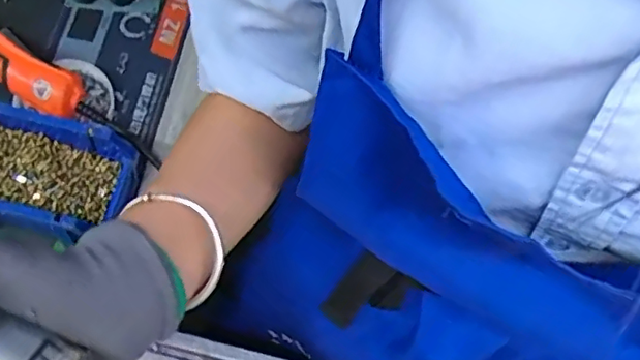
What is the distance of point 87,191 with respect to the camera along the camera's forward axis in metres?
0.532

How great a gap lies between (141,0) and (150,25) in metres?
0.033

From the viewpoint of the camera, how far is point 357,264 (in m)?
0.442

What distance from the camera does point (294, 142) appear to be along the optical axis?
401mm

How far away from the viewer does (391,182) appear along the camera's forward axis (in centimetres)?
31.5

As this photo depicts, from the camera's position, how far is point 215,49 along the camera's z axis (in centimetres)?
35.6

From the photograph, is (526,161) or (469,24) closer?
(469,24)

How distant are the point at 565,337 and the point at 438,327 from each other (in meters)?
0.093

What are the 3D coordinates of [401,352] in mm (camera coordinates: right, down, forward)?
(59, 127, 458)

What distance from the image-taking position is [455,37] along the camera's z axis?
0.774 ft

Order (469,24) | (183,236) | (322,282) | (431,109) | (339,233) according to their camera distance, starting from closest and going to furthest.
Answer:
(469,24)
(431,109)
(183,236)
(339,233)
(322,282)

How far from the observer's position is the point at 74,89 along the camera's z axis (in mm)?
566

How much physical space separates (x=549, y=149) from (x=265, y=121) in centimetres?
17.4

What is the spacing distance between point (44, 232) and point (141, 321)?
0.298m

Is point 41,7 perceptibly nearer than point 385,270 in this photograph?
No

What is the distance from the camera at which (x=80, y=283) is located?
25.1 centimetres

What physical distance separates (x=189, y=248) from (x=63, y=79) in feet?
1.085

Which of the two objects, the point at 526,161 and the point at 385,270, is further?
the point at 385,270

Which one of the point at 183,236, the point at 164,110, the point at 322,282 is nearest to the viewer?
the point at 183,236

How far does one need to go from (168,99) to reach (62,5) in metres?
0.168

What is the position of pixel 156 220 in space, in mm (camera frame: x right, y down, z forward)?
(-85, 21, 312)

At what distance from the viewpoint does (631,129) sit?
0.754 ft

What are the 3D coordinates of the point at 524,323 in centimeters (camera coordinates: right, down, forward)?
(11.3, 8.1, 36.1)
